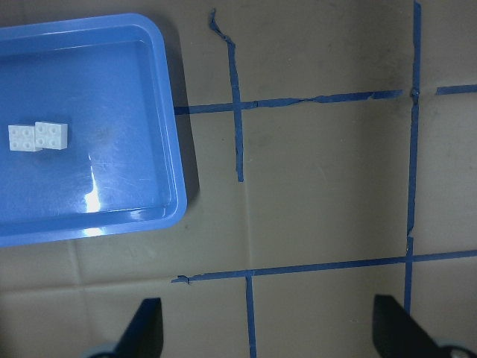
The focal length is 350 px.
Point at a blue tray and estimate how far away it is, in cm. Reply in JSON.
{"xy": [93, 74], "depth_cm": 44.0}
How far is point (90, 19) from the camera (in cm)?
39.9
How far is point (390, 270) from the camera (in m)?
0.52
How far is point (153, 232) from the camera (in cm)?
48.9
